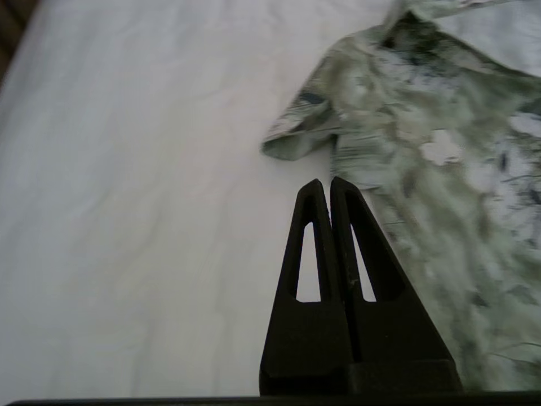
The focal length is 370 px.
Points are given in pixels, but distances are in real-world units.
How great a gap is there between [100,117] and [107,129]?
0.020m

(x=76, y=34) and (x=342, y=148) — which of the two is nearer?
(x=342, y=148)

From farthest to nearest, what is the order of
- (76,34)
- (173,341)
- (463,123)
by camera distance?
(76,34), (463,123), (173,341)

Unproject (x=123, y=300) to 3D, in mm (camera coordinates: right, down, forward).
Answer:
(-120, 80, 306)

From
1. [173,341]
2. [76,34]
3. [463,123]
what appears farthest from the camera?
[76,34]

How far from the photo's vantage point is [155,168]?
372 millimetres

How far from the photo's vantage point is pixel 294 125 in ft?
1.229

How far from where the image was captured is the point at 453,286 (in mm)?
270

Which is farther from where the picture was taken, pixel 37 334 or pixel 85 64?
pixel 85 64

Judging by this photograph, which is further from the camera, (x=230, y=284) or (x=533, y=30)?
(x=533, y=30)

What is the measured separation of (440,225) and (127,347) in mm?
266

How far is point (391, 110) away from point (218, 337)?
0.270m

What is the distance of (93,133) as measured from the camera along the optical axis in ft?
1.319

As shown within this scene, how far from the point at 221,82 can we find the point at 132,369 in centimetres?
30.3

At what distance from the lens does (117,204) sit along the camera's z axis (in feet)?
1.163

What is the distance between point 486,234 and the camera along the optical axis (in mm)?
286

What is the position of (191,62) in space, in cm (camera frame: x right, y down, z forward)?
(-9.2, -16.6, 44.0)

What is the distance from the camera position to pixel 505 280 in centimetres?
27.1

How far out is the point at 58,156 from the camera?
1.284ft

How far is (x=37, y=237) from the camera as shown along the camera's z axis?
345 mm

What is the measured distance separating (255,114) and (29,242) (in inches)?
9.73

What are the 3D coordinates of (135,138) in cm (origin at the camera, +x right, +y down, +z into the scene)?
(-14.0, -6.7, 39.3)

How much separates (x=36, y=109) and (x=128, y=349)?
0.301m
